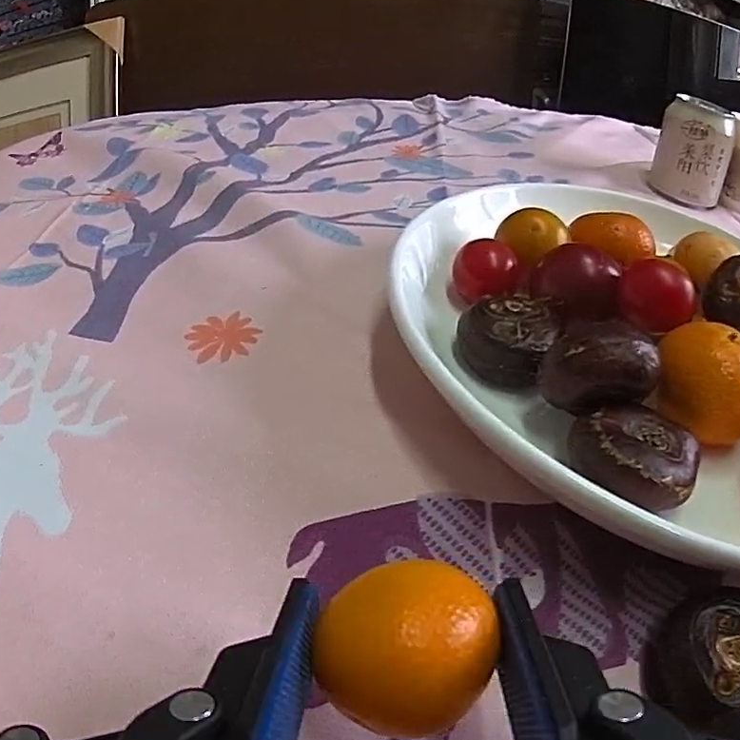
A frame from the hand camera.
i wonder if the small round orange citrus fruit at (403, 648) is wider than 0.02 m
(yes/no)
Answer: Yes
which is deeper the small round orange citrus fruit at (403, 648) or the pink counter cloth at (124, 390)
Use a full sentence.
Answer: Of the small round orange citrus fruit at (403, 648) and the pink counter cloth at (124, 390), the camera is farther from the pink counter cloth.
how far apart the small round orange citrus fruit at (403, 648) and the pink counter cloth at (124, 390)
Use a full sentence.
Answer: Measured point to point, the small round orange citrus fruit at (403, 648) and the pink counter cloth at (124, 390) are 0.161 m apart.
